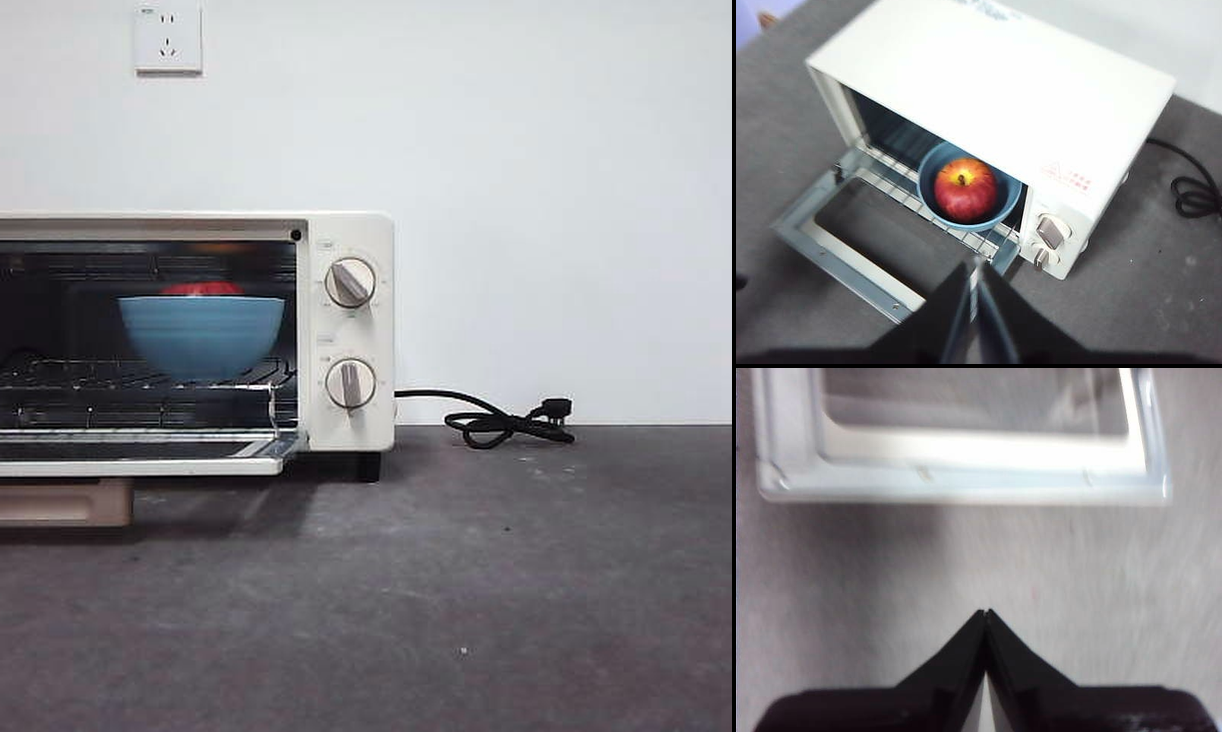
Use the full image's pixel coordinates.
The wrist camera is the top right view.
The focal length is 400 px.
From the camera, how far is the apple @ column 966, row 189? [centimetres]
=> 44.2
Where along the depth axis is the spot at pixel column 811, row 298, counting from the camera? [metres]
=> 0.533
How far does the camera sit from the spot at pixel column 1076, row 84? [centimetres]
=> 41.1
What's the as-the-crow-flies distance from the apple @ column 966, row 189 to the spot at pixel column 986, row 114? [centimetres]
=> 9.2
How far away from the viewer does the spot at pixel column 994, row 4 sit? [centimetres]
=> 47.4
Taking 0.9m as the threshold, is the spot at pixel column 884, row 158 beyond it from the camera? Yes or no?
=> No
